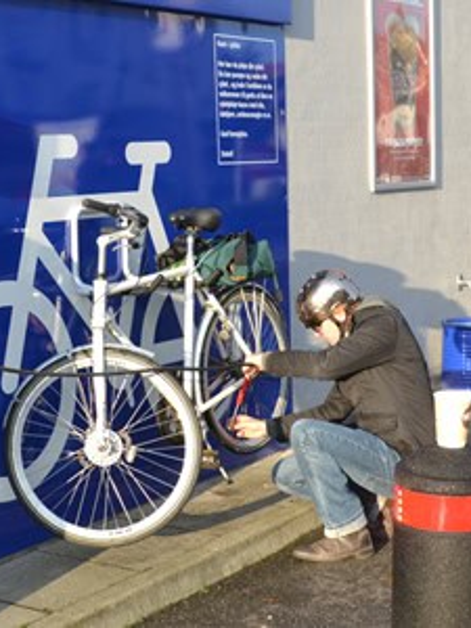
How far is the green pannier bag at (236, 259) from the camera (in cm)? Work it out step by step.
Endpoints: (196, 267), (272, 252)
Physical size ≈ 34.2 cm
Size in pixels = sqrt((272 - 196)^2 + (267 - 252)^2) = 77 px
Focal length ≈ 1410 px
Depth = focal length * physical size / size in pixels = 1410 * 34.2 / 77 = 626.3 cm
